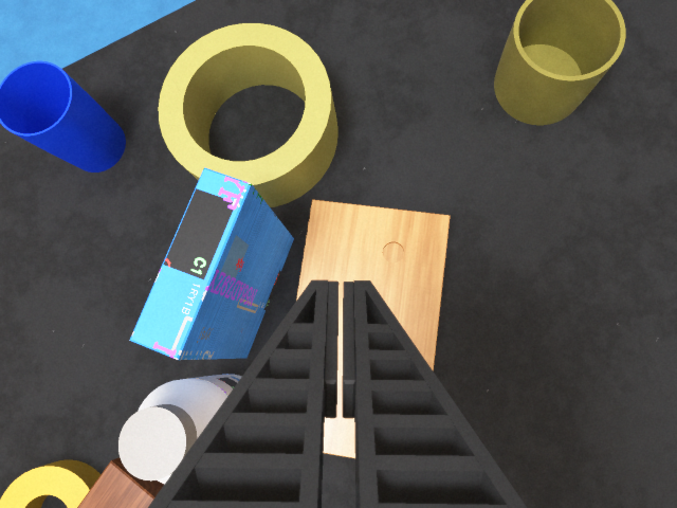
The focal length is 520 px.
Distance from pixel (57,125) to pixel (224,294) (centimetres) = 15.1 cm
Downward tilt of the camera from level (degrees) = 78°
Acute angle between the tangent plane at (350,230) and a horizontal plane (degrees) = 0°
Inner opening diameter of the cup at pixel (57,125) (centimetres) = 4.5 cm
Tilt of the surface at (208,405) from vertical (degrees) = 29°
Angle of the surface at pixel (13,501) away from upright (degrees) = 90°
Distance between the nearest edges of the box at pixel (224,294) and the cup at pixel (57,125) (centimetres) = 11.3 cm
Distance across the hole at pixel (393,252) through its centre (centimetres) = 1.4 cm
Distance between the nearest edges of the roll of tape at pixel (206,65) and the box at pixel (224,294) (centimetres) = 1.3 cm
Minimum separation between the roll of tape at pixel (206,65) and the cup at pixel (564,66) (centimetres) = 10.8 cm
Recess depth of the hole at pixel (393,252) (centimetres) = 0.3 cm
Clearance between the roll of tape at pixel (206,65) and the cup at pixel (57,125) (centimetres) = 4.2 cm
